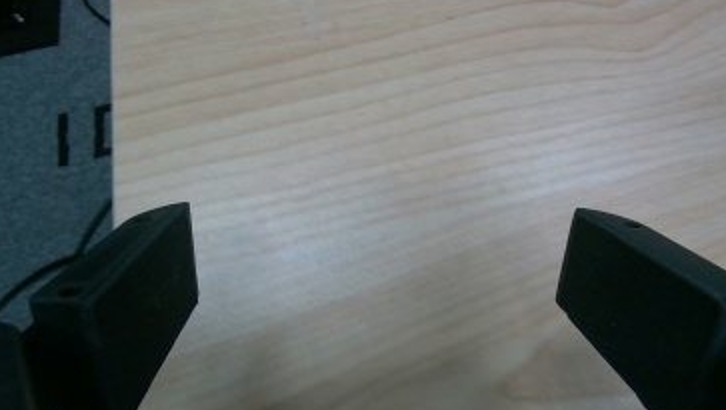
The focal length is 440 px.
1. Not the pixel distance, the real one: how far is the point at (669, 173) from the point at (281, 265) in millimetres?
127
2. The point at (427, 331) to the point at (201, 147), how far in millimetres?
97
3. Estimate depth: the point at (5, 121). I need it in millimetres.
912
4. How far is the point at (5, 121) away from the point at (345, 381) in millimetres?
1145
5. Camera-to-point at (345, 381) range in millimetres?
115
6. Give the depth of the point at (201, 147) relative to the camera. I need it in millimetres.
150
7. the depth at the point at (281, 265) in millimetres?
130
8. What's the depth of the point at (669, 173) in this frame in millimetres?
145
